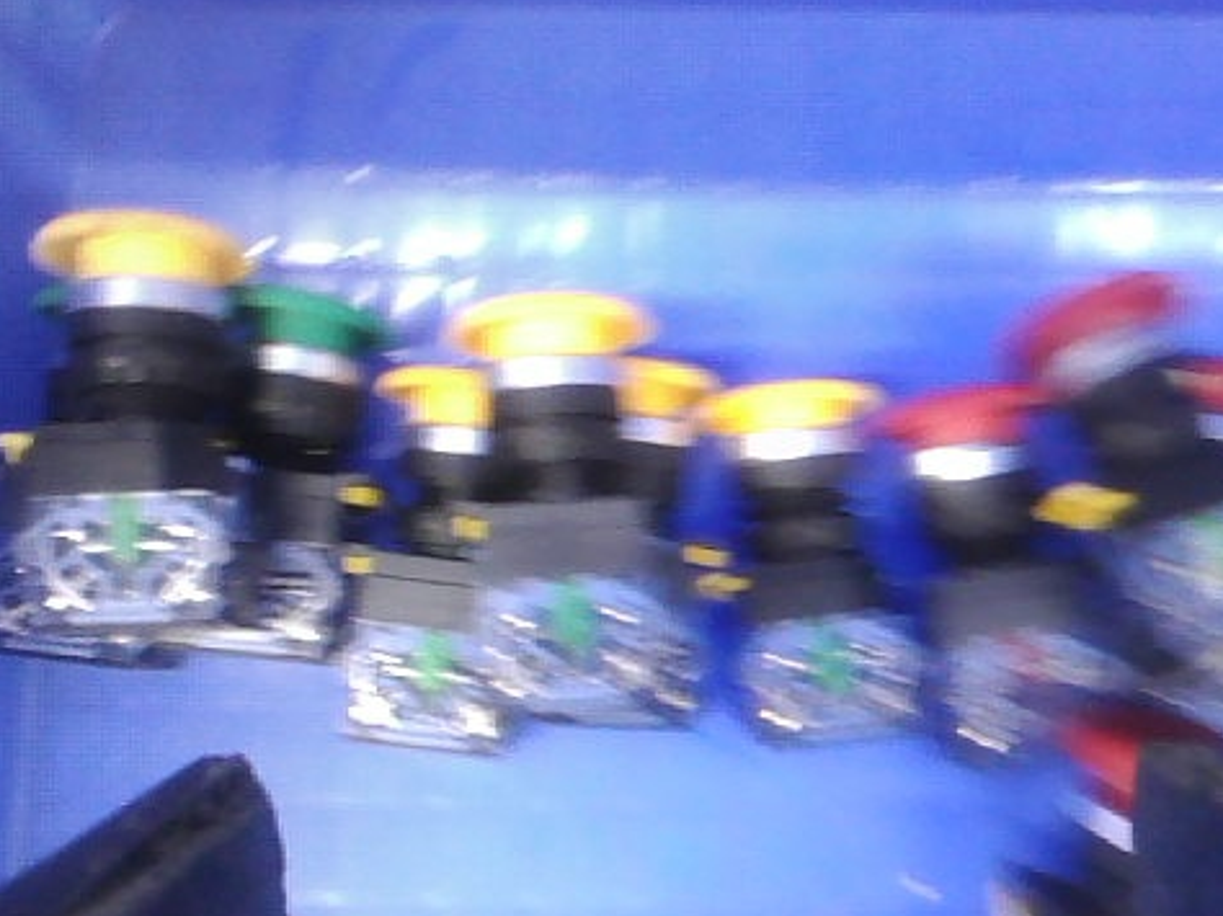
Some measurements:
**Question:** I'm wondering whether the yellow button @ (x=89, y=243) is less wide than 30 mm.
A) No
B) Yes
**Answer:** B

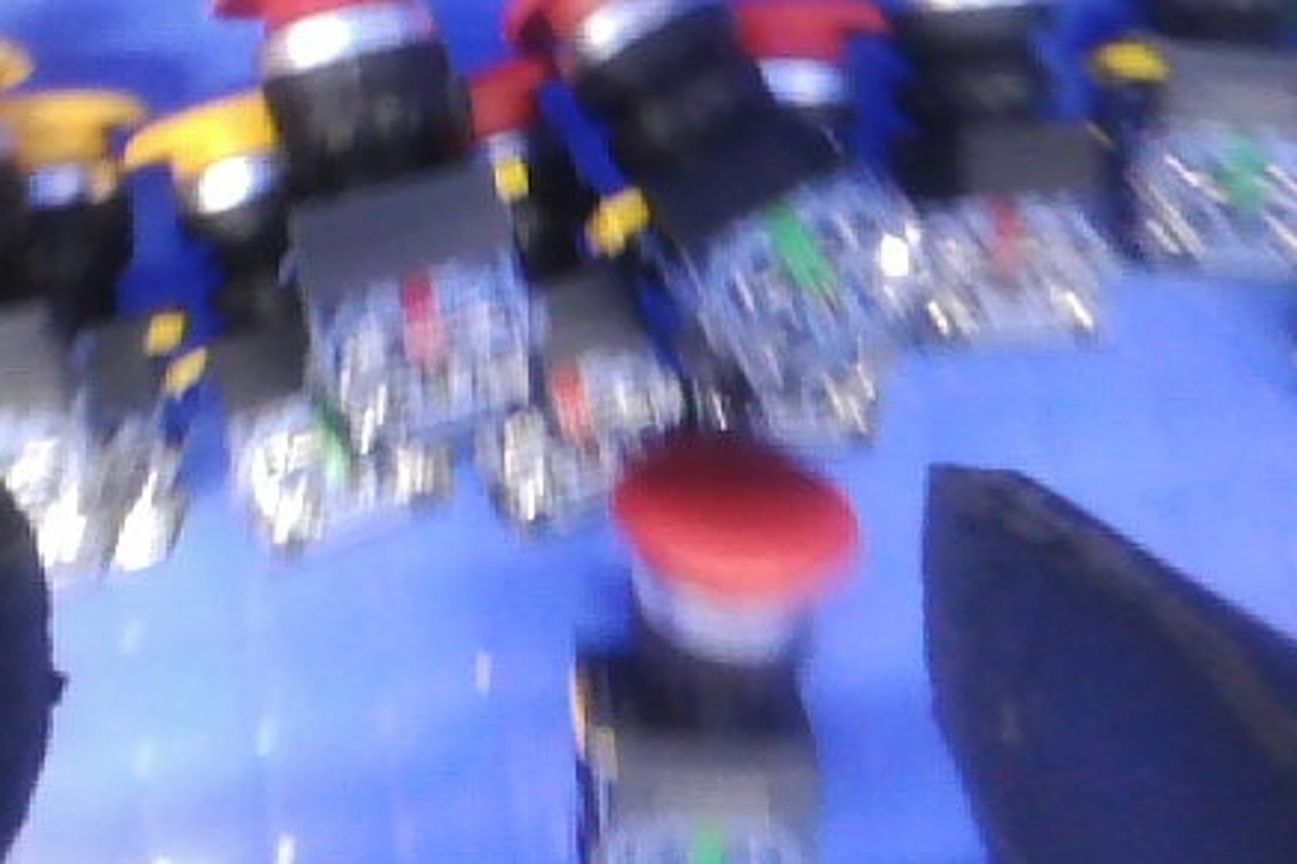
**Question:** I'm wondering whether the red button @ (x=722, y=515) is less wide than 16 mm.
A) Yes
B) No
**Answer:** B

